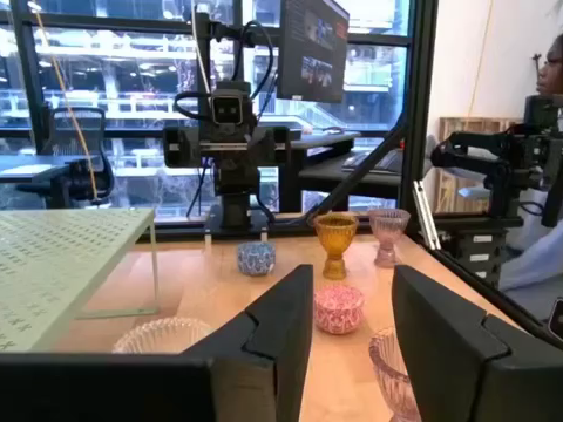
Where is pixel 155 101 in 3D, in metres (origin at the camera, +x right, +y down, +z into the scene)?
(-1.041, -0.913, 3.271)

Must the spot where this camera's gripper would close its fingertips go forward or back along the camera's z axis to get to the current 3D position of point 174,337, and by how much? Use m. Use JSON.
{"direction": "forward", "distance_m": 0.204}

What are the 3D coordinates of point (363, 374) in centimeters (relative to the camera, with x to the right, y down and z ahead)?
(8.3, 16.6, 37.6)

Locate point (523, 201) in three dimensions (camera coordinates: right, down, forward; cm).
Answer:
(57.6, -2.4, 85.0)

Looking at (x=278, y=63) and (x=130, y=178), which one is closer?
(x=278, y=63)

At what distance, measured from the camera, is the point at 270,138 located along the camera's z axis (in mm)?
589

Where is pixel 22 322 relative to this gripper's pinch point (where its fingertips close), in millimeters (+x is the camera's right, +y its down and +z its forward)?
(-168, 44, 122)

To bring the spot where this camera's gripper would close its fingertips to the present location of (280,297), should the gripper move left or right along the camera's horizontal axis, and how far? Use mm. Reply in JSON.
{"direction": "left", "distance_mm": 20}

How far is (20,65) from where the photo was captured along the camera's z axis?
299.7 centimetres

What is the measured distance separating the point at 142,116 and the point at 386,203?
9.120 feet

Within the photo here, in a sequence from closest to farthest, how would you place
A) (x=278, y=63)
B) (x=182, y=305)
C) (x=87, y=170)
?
(x=182, y=305), (x=278, y=63), (x=87, y=170)

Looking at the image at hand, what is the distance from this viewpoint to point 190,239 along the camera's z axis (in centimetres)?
77.3

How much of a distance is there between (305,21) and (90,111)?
2553 millimetres

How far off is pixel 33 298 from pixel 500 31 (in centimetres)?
350.8

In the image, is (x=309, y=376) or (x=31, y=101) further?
(x=31, y=101)

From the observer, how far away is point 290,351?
0.223 ft

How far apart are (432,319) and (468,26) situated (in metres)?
3.411

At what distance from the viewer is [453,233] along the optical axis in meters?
0.820

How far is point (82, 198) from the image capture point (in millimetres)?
2598

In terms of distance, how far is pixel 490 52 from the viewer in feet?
9.416

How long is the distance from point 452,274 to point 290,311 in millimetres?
601

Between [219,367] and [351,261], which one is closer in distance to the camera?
[219,367]

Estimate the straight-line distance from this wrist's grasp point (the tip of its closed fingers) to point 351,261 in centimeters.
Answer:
56.5

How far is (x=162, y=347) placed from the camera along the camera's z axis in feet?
1.005

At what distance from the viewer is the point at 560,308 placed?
40.1cm

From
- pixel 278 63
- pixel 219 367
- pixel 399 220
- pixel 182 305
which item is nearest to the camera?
pixel 219 367

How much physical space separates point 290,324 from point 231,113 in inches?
22.34
